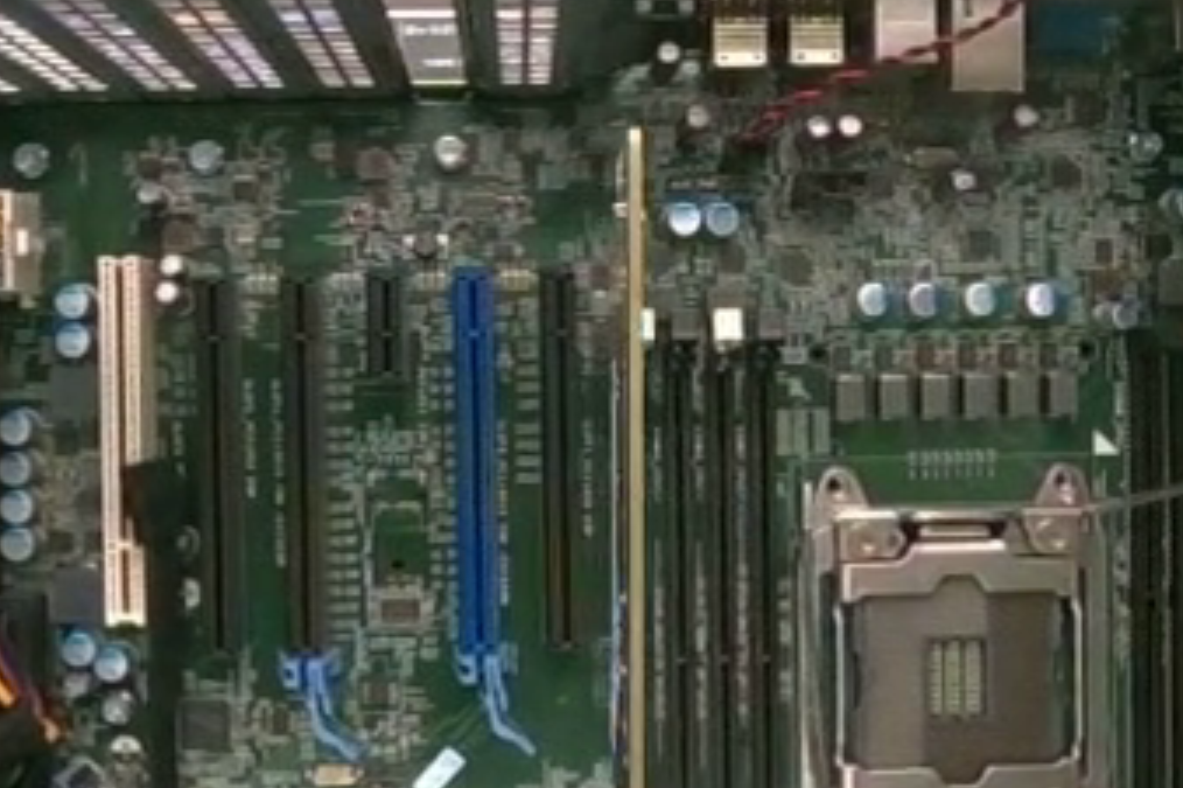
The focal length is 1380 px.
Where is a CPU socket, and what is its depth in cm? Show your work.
Location: (957, 618)
Edge pixels: (798, 680), (1103, 670)
Size in the image = √((1103 − 798)² + (680 − 670)²) = 305 px
Real size ≈ 7.6 cm
Depth = focal length × real size ÷ size in the image = 1380 × 7.6 ÷ 305 = 34.4 cm
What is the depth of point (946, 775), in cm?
33.4
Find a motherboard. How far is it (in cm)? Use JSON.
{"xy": [677, 432], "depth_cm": 33.2}
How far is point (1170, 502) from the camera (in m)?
0.338
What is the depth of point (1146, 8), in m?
0.325
